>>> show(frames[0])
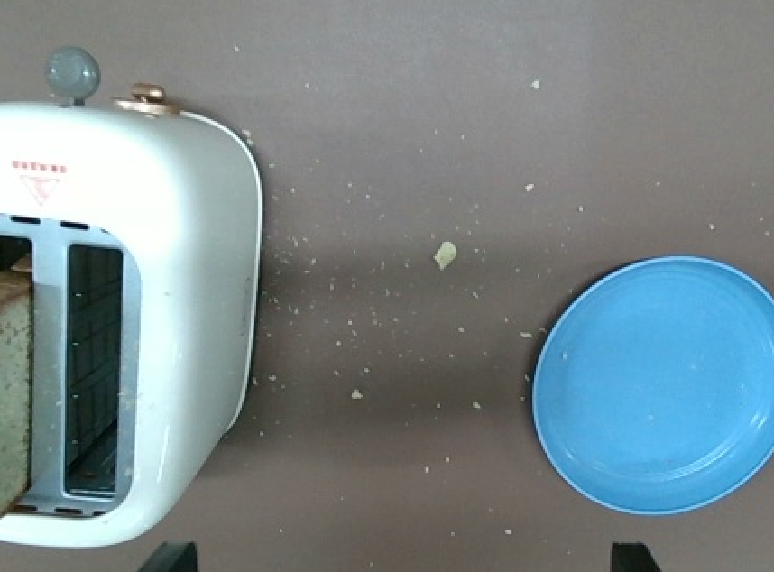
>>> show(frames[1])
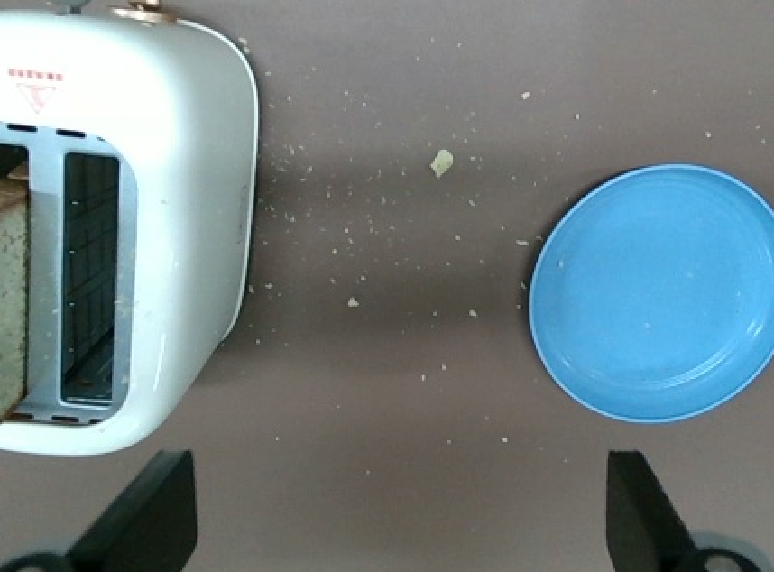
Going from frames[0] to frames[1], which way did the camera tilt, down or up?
down
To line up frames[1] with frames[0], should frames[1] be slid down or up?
down
